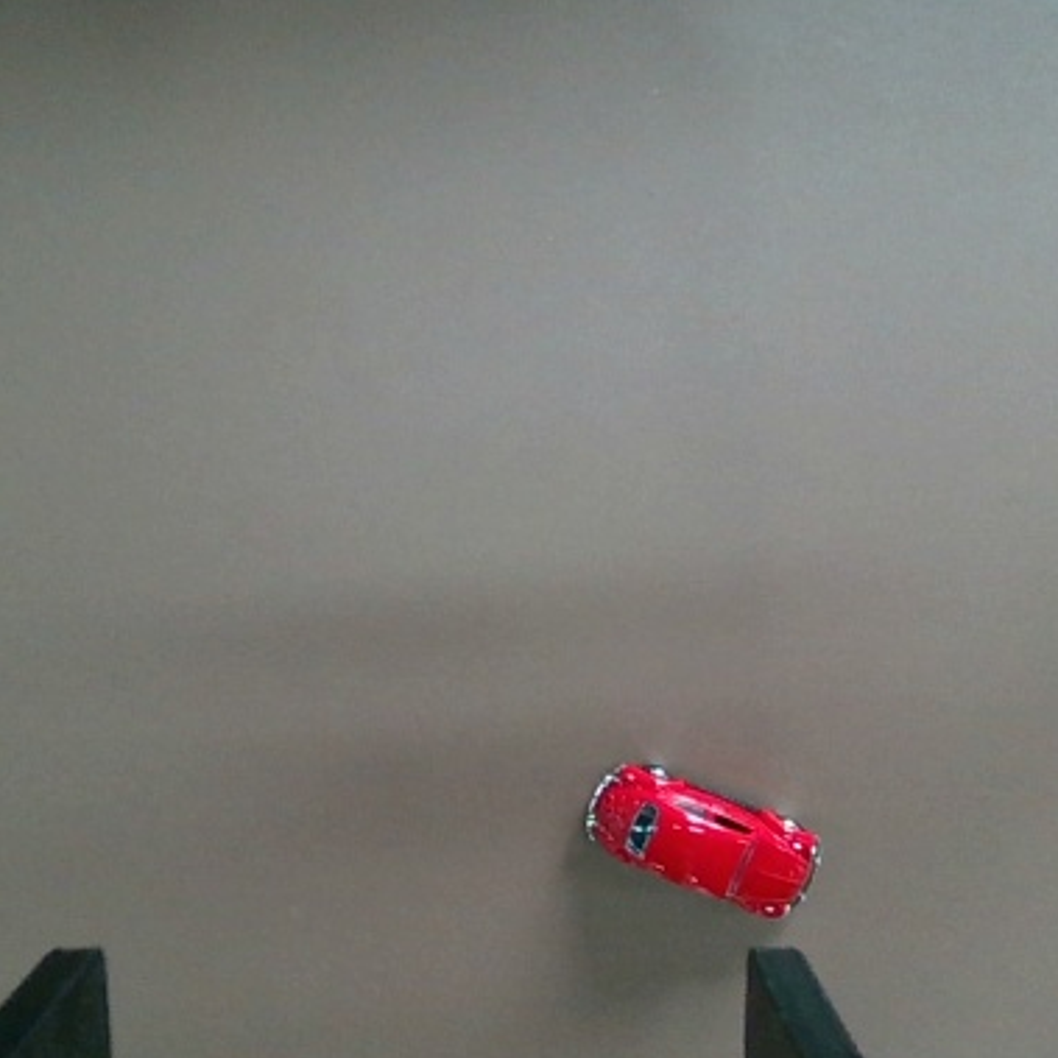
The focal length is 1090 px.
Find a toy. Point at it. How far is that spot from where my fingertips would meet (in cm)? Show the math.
Where the fingertips would meet: pixel (429, 971), depth ≈ 16.4 cm
Toy: pixel (704, 838), depth ≈ 50.0 cm
Ahead = object depth - fingertip depth = 50.0 - 16.4 = 33.6 cm
Right of the fingertips ≈ 10.6 cm
Down from the fingertips ≈ 6.6 cm
Distance = sqrt(ahead^2 + right^2 + down^2) = sqrt(33.6^2 + 10.6^2 + 6.6^2) = 35.8 cm
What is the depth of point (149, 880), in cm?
54.2
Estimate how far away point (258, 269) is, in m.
0.51
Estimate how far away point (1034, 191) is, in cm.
49.3
